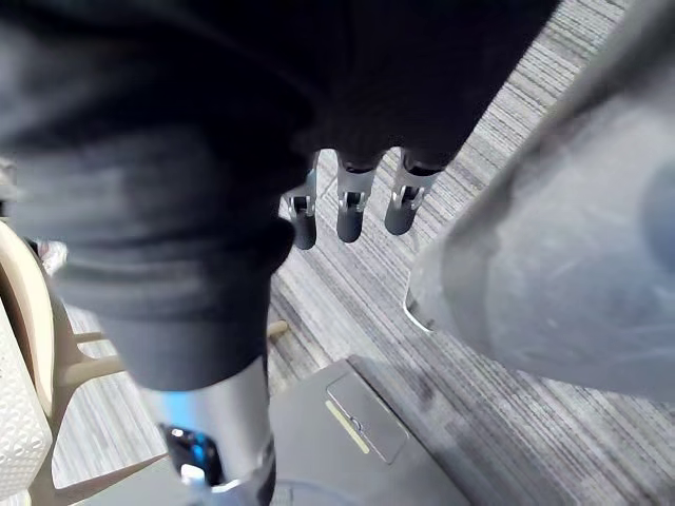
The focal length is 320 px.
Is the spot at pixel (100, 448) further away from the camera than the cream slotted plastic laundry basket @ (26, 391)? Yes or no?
yes
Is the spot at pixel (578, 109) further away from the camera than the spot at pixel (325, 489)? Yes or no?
no
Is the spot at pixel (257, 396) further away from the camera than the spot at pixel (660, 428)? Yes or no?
no
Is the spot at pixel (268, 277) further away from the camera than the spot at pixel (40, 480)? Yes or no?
no
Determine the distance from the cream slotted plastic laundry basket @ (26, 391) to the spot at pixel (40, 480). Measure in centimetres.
~16.6 centimetres
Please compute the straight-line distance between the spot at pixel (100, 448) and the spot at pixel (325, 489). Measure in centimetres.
~128.6 centimetres
